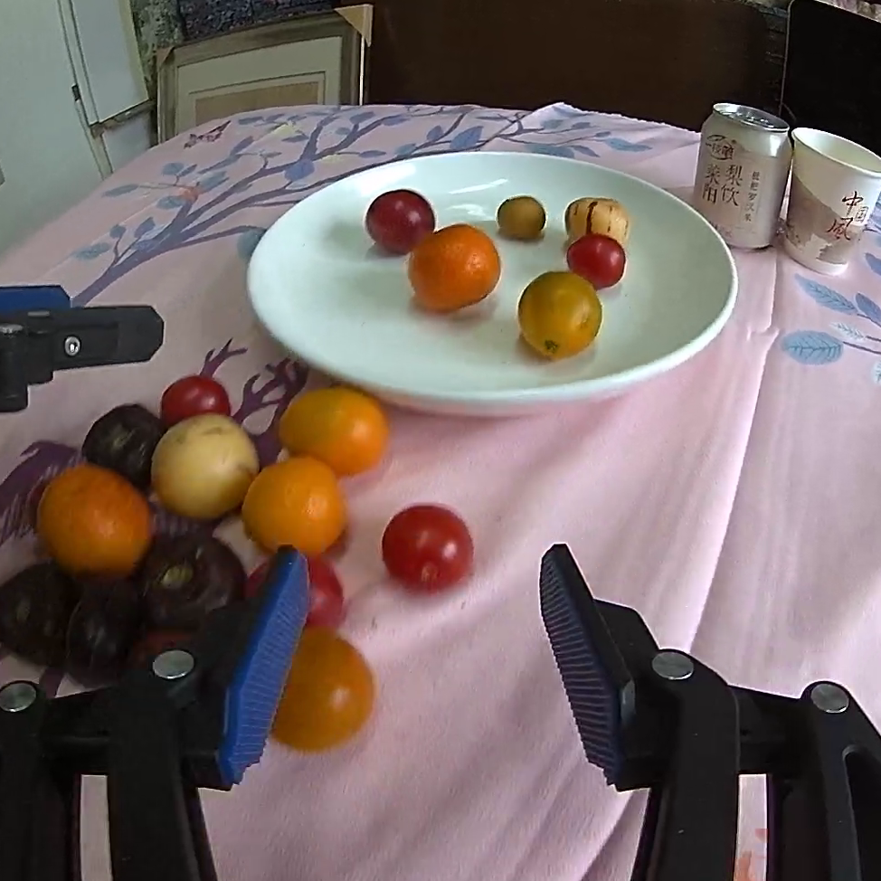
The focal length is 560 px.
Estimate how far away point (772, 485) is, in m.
0.19
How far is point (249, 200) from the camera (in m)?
0.41
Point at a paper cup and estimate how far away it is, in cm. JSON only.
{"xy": [837, 183], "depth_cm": 24.5}
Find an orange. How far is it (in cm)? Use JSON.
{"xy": [455, 268], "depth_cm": 24.6}
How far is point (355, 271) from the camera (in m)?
0.31
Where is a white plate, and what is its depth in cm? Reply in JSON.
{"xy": [334, 300], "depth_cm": 29.4}
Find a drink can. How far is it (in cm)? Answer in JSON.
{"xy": [741, 178], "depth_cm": 28.5}
